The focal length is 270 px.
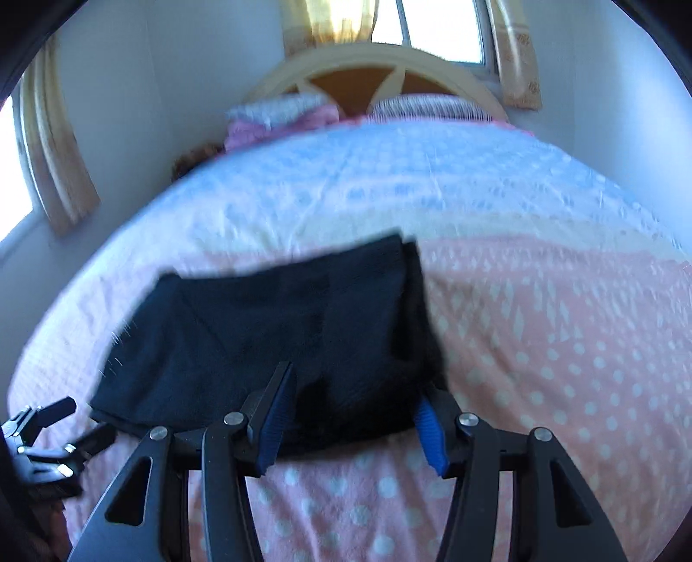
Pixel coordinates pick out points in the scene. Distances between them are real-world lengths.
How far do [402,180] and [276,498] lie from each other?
0.45m

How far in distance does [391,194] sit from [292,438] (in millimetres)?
349

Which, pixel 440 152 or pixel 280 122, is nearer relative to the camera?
pixel 440 152

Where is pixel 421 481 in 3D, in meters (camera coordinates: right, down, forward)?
(0.036, 0.088, 0.103)

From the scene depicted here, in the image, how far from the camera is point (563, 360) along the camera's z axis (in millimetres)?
131

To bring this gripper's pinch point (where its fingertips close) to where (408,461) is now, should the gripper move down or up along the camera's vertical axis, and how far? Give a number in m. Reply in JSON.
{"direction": "down", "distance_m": 0.044}

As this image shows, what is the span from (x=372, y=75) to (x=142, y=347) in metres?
1.73

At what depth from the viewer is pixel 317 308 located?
0.549 ft

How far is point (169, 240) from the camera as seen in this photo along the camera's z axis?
15.68 inches

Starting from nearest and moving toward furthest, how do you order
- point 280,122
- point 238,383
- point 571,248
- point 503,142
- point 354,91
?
point 238,383 < point 571,248 < point 503,142 < point 280,122 < point 354,91

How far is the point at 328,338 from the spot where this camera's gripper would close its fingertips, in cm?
2.4

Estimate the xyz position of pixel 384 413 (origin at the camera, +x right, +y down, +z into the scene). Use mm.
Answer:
(17, 53, 114)

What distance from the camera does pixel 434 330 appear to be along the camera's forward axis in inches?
6.82

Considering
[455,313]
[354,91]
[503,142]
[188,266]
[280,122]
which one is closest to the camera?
[455,313]

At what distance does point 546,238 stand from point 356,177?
332 millimetres

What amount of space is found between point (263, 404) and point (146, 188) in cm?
196.7

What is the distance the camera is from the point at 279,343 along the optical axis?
158 mm

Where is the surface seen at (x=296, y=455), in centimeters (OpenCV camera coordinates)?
(-2.7, 8.5, 12.4)

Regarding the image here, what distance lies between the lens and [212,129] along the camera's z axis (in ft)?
4.74

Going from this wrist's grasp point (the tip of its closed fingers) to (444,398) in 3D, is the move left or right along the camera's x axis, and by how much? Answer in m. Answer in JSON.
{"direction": "right", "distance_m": 0.035}

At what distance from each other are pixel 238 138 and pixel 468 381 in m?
1.42

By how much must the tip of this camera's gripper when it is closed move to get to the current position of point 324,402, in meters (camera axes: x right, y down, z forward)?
(-0.012, 0.012, -0.011)

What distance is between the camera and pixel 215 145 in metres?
1.40

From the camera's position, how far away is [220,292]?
0.668ft

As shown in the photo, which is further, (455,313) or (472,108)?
(472,108)

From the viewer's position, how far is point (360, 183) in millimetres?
426
